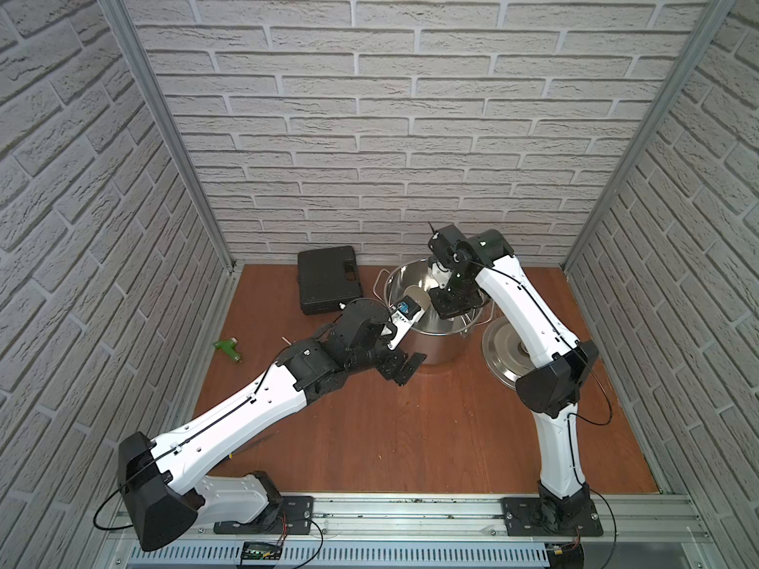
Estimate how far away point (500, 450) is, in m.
0.84
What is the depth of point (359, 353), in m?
0.56
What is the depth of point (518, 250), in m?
1.24
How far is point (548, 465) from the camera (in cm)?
64.8
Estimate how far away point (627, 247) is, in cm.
98.0
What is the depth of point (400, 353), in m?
0.61
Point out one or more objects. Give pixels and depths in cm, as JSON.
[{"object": "black plastic tool case", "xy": [321, 272], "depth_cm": 114.9}]
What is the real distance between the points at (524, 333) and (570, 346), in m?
0.07
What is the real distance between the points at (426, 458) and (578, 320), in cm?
64.5
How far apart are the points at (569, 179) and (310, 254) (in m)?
0.82
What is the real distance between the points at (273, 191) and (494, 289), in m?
0.75
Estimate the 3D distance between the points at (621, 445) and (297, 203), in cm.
108.1
